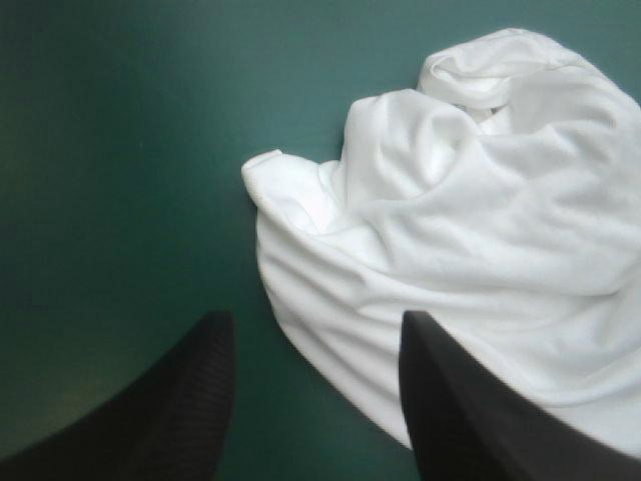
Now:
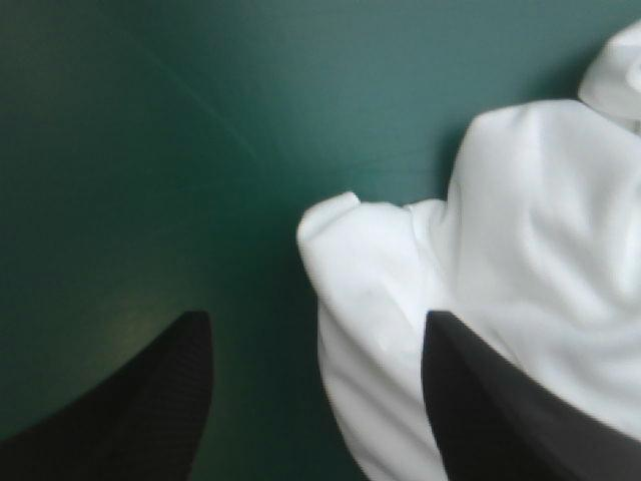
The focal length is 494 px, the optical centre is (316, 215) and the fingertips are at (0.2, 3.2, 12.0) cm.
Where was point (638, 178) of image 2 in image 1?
[432, 116]
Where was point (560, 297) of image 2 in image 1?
[396, 187]
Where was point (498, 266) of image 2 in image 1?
[367, 185]
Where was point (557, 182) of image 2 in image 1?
[394, 127]
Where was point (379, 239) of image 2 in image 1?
[295, 174]
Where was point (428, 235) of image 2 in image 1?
[329, 181]
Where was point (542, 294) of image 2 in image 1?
[387, 190]
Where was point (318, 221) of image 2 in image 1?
[255, 161]
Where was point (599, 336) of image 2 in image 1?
[415, 200]
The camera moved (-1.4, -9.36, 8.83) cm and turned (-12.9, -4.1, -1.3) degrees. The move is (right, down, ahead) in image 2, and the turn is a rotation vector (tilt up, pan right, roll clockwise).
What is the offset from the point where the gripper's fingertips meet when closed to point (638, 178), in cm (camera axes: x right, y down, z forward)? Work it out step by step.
In image 1: (432, 116)
Lens distortion: small
With the camera's turn undone = (432, 116) rotated by (12.9, 4.1, 1.3) degrees = (484, -7)
Parallax in y = -7 - 178 = -185 px
Pixels from centre = -7 - 215 = -222 px
Depth = (focal length * move down - pixels from centre * move ahead) / parallax = (494 * (-9.36) - (-222) * 8.83) / (-185) = (-4623.84 - (-1960.26)) / (-185) = -2663.58 / (-185) = 14.4 cm
Right of the camera = (x - centre x) * depth / focal length = (638 - 316) * 14.4 / 494 = 9.4 cm
Down from the camera = (y - centre y) * depth / focal length = (178 - 215) * 14.4 / 494 = -1.1 cm
From the fingertips = (right, down, depth) - fingertips = (9.4, -1.1, 14.4) - (0.2, 3.2, 12.0) = (9.2, -4.3, 2.4) cm
Would closing now pinch that exact spot? no
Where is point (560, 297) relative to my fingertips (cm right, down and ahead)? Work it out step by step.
In image 1: (396, 187)
Lens distortion: small
With the camera's turn undone = (396, 187) rotated by (12.9, 4.1, 1.3) degrees = (439, 73)
Parallax in y = 73 - 297 = -224 px
Pixels from centre = 73 - 215 = -142 px
Depth = (focal length * move down - pixels from centre * move ahead) / parallax = (494 * (-9.36) - (-142) * 8.83) / (-224) = (-4623.84 - (-1253.86)) / (-224) = -3369.98 / (-224) = 15.0 cm
Right of the camera = (x - centre x) * depth / focal length = (560 - 316) * 15.0 / 494 = 7.4 cm
Down from the camera = (y - centre y) * depth / focal length = (297 - 215) * 15.0 / 494 = 2.5 cm
From the fingertips = (right, down, depth) - fingertips = (7.4, 2.5, 15.0) - (0.2, 3.2, 12.0) = (7.2, -0.7, 3.0) cm
Would closing now pinch that exact spot? no
